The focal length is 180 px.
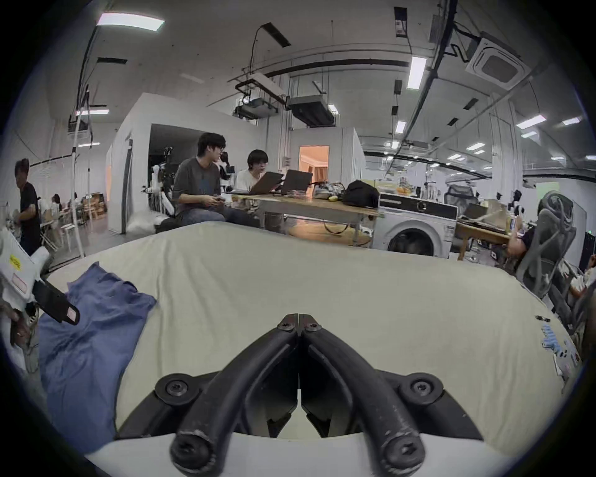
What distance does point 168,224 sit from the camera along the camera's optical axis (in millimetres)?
2047

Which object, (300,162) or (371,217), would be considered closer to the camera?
(371,217)

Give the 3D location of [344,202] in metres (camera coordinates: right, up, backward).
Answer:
(0.309, 0.238, -1.133)

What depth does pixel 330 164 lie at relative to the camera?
5733mm

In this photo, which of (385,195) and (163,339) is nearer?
(163,339)

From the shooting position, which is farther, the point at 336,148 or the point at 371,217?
the point at 336,148

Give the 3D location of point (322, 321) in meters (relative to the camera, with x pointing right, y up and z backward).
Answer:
(0.050, -0.167, -0.331)

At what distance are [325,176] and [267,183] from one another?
5.315 metres

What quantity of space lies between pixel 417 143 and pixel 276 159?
6159 mm

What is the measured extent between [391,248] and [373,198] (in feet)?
1.238

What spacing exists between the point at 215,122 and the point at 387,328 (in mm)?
5608

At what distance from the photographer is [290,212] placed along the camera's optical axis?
1.299m

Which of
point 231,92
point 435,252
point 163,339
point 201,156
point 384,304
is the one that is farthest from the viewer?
point 231,92

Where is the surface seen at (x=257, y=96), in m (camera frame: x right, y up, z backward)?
(-1.254, 4.374, -4.188)

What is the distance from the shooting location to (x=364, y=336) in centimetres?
28.8

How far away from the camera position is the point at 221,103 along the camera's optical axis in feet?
15.493

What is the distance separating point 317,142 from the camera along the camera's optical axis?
5.649m

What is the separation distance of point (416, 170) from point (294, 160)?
5.237 m

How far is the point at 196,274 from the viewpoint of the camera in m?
0.450

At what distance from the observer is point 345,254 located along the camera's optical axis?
72.7cm

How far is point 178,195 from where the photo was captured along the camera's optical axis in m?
1.226

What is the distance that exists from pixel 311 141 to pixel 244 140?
7.641 ft

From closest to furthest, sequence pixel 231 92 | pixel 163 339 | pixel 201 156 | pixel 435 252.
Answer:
pixel 163 339
pixel 435 252
pixel 201 156
pixel 231 92
